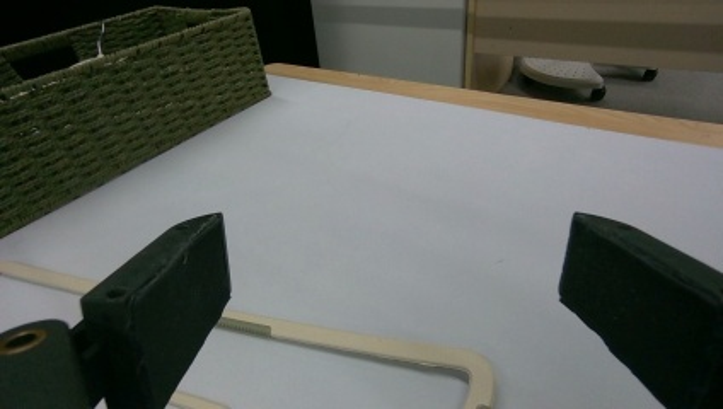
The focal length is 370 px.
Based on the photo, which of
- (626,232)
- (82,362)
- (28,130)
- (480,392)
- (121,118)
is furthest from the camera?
(121,118)

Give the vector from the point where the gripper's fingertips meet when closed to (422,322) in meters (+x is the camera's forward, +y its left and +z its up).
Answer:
(0.120, -0.030, -0.068)

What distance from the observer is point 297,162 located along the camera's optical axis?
0.40m

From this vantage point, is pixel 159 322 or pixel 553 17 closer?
pixel 159 322

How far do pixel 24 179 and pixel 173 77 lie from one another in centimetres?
18.3

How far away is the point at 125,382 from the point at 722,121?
1.96 m

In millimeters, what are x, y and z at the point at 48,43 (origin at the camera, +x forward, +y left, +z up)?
(531, 450, 232)

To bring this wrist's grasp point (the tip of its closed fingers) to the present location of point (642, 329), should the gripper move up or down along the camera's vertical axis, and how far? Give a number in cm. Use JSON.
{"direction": "down", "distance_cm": 1.8}

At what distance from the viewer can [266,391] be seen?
0.689ft

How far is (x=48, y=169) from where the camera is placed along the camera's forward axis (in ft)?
1.22

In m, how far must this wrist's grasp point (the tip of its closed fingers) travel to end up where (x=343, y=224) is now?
0.20

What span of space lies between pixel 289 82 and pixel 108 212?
33.4 cm

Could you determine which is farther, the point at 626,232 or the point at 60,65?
the point at 60,65

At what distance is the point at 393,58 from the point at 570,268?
1644 millimetres

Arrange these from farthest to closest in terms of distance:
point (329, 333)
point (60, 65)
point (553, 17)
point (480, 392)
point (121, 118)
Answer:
1. point (553, 17)
2. point (60, 65)
3. point (121, 118)
4. point (329, 333)
5. point (480, 392)

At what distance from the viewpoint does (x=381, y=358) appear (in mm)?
217

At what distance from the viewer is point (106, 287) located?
6.2 cm

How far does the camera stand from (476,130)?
0.41m

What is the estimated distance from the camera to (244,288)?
0.27 m

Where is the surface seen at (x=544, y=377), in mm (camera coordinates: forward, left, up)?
(197, -98, -93)

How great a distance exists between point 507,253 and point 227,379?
20.3 cm

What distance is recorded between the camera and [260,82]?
537mm

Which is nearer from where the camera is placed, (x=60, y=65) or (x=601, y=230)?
(x=601, y=230)

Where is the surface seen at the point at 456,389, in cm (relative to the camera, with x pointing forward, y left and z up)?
(19.8, -5.1, -9.9)

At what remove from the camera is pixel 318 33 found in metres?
1.71

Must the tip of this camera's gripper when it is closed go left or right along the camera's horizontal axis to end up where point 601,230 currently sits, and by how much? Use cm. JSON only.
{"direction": "right", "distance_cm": 4.4}

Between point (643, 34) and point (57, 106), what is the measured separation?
145.0 cm
